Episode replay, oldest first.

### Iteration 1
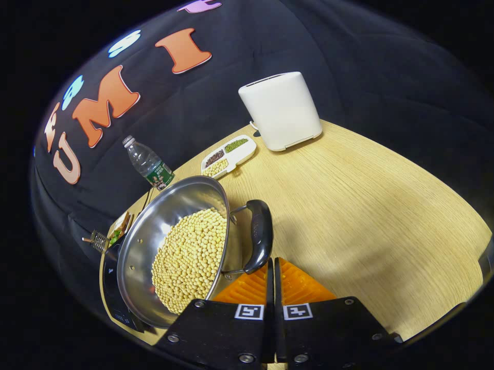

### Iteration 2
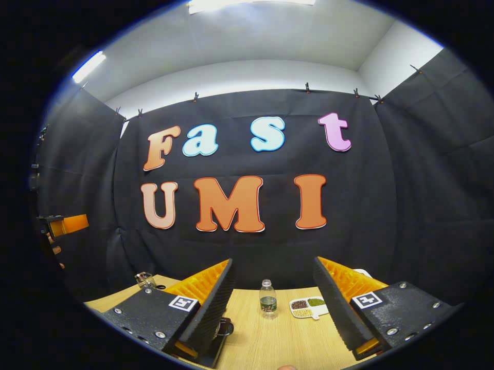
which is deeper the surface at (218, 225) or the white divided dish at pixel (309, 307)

the surface at (218, 225)

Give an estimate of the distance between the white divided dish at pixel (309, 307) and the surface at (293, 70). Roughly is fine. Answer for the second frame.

177 cm

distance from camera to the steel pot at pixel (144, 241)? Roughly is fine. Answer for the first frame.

25 cm

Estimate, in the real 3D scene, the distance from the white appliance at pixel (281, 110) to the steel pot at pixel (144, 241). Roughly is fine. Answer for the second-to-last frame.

35 cm

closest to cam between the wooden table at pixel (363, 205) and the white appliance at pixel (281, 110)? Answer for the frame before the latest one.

the wooden table

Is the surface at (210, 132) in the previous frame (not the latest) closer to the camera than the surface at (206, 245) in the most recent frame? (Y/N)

Y

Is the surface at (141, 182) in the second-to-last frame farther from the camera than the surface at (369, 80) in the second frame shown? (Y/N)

N

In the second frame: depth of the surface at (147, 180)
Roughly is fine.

84 cm

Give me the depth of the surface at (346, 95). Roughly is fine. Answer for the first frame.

46 cm

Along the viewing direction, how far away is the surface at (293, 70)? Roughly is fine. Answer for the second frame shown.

104 cm

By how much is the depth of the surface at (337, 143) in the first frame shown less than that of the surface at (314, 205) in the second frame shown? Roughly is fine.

46 cm

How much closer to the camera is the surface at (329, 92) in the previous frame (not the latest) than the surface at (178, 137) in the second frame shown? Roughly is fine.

37 cm

